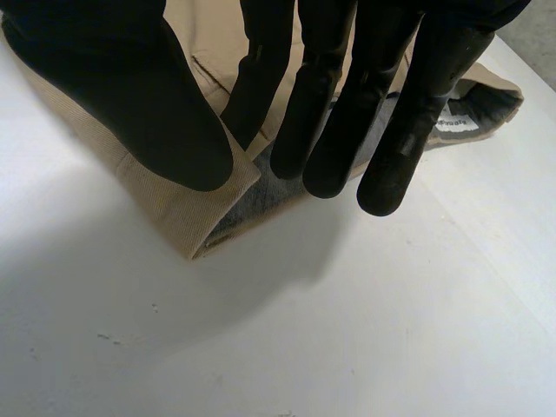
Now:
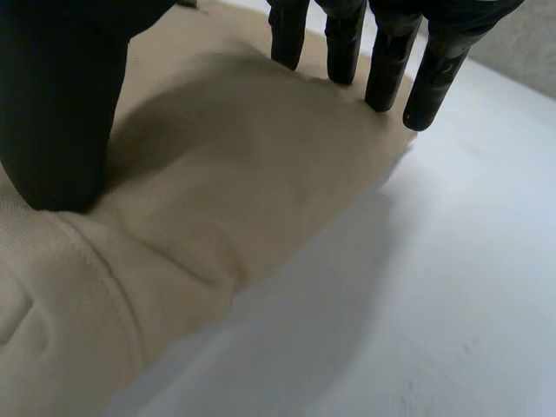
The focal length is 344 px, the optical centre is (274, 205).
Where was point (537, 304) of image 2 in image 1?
[465, 157]
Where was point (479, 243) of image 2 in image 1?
[443, 123]
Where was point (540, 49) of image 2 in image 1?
[533, 18]
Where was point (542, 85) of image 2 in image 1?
[524, 51]
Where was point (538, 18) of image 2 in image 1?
out of view
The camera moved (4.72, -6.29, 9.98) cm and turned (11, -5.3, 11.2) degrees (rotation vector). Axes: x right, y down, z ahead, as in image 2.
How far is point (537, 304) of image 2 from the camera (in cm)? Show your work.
Match in image 1: (465, 157)
Lens distortion: small
Corrected for the turn = (465, 157) rotated by (-11, 5.3, -11.2) degrees = (497, 181)
Disparity in y = 181 - 304 = -123 px
Pixels from centre = 181 - 205 = -24 px
Depth = (focal length * move down - pixels from centre * move ahead) / disparity = (344 * (-6.29) - (-24) * 9.98) / (-123) = (-2163.76 - (-239.52)) / (-123) = -1924.24 / (-123) = 15.6 cm
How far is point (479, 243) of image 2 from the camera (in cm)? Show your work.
Match in image 1: (443, 123)
Lens distortion: small
Corrected for the turn = (443, 123) rotated by (-11, 5.3, -11.2) degrees = (464, 153)
Disparity in y = 153 - 243 = -90 px
Pixels from centre = 153 - 205 = -52 px
Depth = (focal length * move down - pixels from centre * move ahead) / disparity = (344 * (-6.29) - (-52) * 9.98) / (-90) = (-2163.76 - (-518.96)) / (-90) = -1644.8 / (-90) = 18.3 cm
